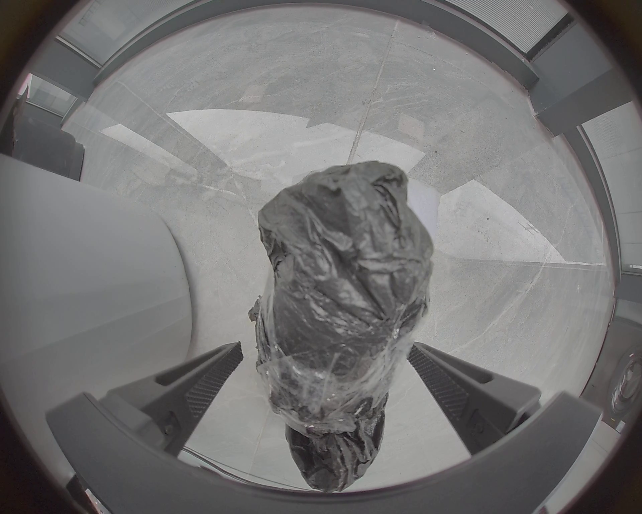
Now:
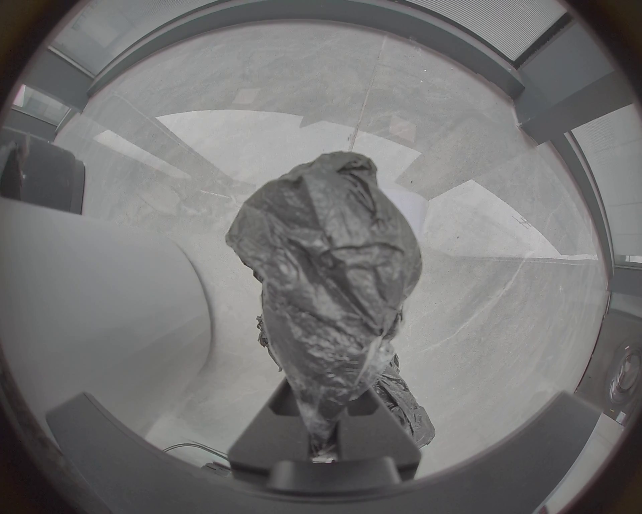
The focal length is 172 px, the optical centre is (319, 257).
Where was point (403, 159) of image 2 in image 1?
[426, 127]
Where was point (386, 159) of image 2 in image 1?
[407, 124]
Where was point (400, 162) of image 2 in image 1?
[423, 130]
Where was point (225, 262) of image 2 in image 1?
[213, 236]
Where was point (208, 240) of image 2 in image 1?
[196, 210]
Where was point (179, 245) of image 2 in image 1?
[164, 218]
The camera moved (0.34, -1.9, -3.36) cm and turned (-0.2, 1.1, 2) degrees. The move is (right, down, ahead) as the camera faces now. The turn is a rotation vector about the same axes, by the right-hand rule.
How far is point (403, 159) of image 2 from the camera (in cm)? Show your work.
In image 1: (426, 127)
Lens distortion: too large to triangulate
Estimated depth: about 14.7 cm
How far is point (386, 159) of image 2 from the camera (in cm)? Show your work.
In image 1: (407, 124)
Lens distortion: too large to triangulate
Estimated depth: about 14.8 cm
